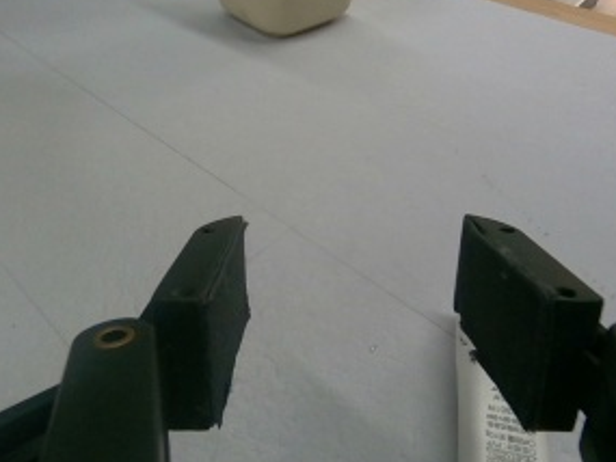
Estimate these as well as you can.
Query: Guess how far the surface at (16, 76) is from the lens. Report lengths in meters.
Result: 0.285 m
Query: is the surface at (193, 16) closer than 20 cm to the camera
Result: no
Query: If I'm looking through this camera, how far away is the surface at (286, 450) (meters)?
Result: 0.137 m
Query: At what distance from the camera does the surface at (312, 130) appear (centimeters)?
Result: 24.8 cm
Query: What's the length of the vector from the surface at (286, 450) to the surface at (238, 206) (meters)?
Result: 0.106 m
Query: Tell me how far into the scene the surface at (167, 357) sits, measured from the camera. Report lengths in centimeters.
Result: 7.5 cm
